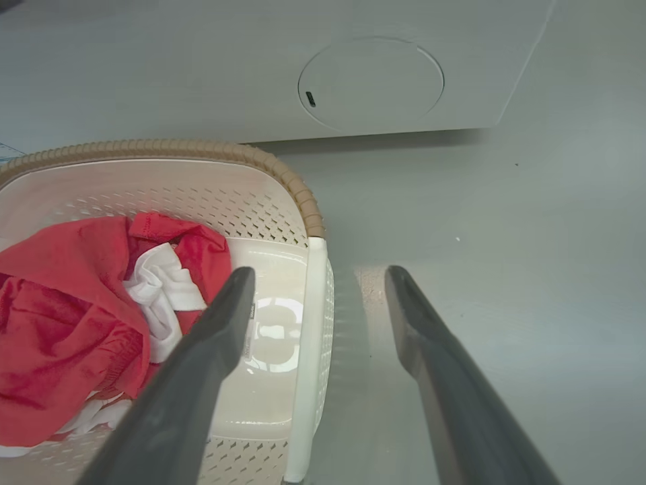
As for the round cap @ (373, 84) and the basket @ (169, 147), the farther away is the round cap.
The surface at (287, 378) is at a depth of 282 millimetres.
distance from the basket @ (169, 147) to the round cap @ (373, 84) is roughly 157 millimetres
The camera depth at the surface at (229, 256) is 311 millimetres.
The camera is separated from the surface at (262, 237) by 311 millimetres.
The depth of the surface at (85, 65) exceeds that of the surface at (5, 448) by 48 millimetres.
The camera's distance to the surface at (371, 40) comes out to 226 millimetres.
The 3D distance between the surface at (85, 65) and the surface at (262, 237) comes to 185 millimetres.
